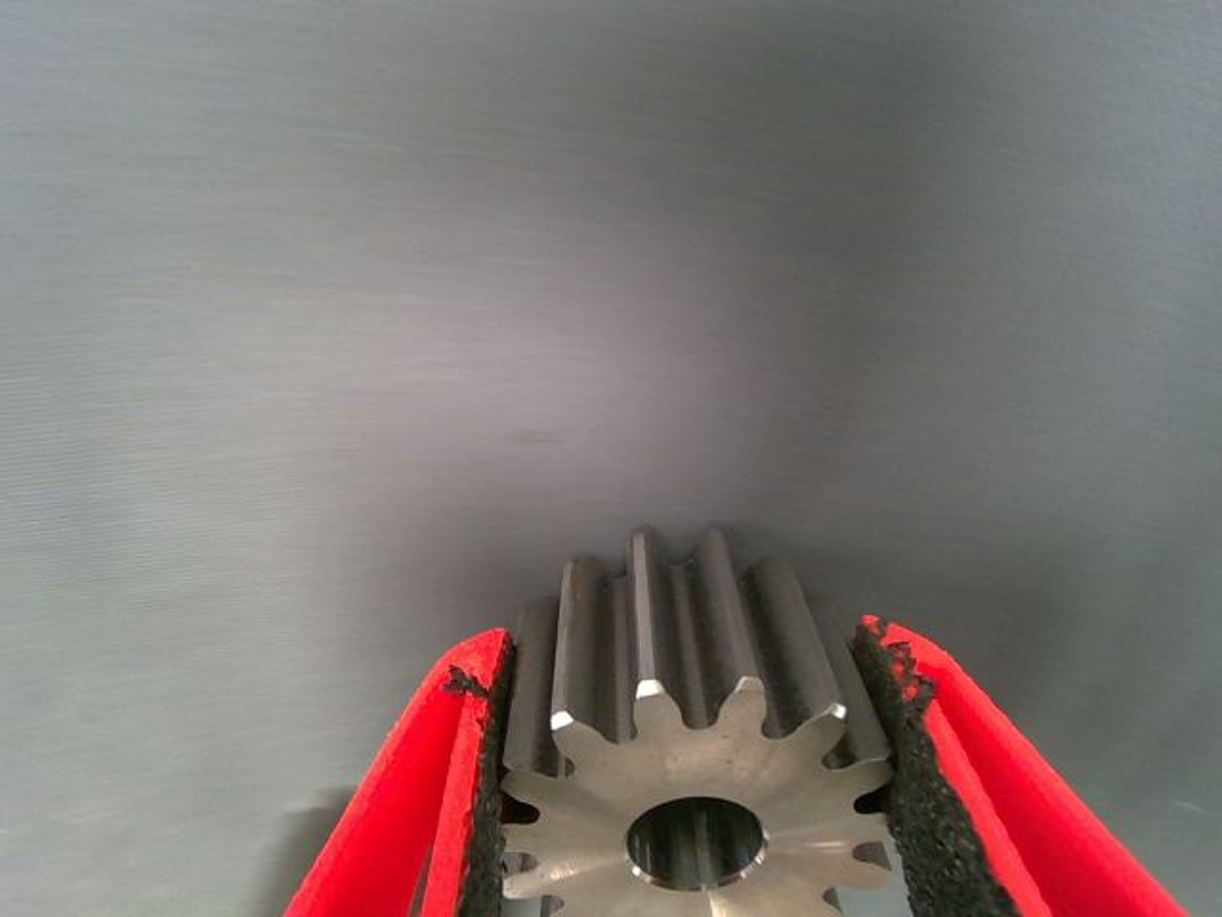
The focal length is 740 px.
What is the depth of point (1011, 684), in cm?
11.9
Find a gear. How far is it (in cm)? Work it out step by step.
Position in the image: (697, 744)
Edges: (508, 724), (877, 724)
Apparent size = 877 - 508 = 369 px
Real size ~ 4.0 cm
Distance = focal length * real size / apparent size = 740 * 4.0 / 369 = 8.0 cm
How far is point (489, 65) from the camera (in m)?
0.076
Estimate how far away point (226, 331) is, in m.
0.083
